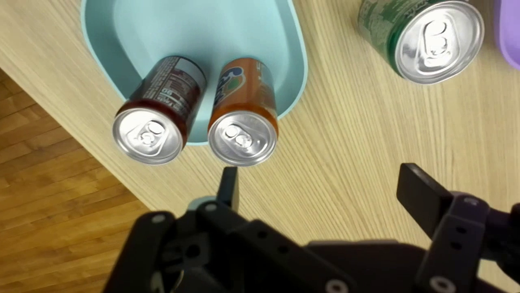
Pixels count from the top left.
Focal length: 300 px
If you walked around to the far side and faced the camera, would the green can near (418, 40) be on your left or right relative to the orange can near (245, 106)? Left
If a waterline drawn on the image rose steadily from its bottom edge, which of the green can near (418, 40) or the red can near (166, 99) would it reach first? The red can
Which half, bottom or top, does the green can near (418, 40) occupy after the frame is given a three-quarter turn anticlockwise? Bottom
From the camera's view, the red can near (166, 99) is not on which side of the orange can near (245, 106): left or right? Right
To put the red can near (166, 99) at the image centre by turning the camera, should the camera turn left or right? Left
